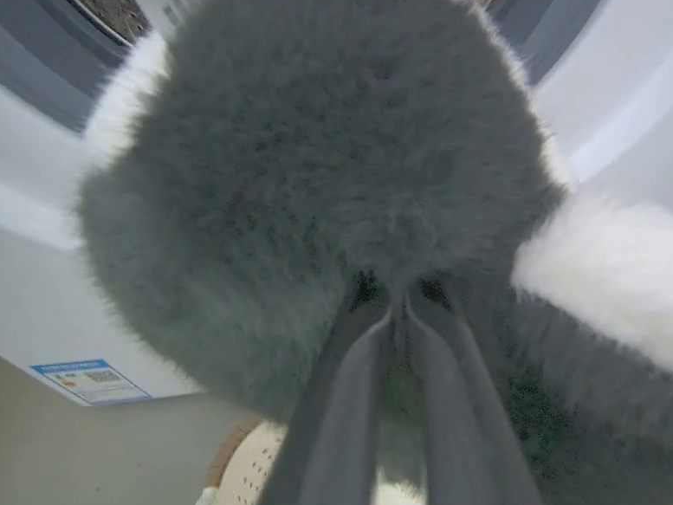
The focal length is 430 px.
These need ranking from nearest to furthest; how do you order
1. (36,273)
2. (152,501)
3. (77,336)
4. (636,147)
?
(636,147), (36,273), (77,336), (152,501)

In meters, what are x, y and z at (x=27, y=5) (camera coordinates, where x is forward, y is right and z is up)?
(0.232, -0.160, 0.129)

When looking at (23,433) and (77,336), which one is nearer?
(77,336)

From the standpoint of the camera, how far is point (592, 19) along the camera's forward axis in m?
0.205

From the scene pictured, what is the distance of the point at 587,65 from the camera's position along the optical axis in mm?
225

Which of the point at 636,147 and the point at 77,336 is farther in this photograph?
the point at 77,336

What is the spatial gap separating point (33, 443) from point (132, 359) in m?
0.219

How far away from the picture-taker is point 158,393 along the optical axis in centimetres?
51.0

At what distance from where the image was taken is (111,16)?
0.299 meters

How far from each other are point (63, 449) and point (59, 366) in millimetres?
155

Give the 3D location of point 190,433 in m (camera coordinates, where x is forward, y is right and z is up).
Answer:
(0.522, -0.163, -0.203)

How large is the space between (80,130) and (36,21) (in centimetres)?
5.8

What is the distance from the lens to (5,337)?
1.289ft

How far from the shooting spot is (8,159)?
271mm

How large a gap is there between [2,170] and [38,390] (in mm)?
410

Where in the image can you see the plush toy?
[326, 146]

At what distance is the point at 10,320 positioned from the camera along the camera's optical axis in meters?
0.374

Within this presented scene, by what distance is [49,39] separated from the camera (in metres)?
0.239
